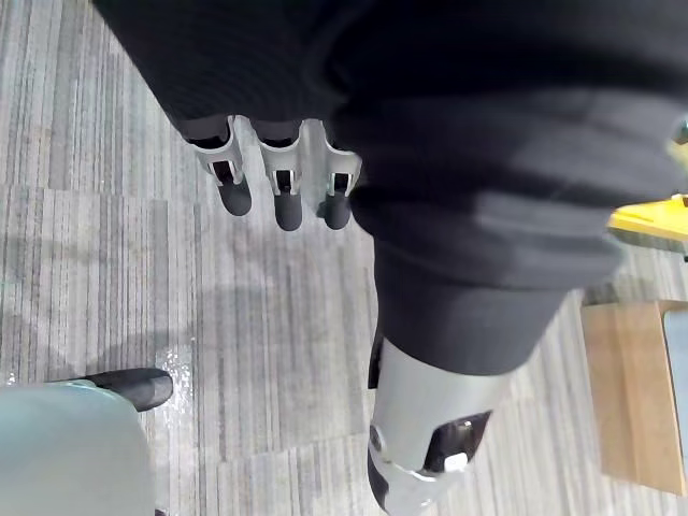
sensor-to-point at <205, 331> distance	0.56 m
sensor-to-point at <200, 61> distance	0.06 m
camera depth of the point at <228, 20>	0.05 m
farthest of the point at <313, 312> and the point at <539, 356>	the point at <539, 356>
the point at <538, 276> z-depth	0.05 m
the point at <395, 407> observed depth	0.08 m
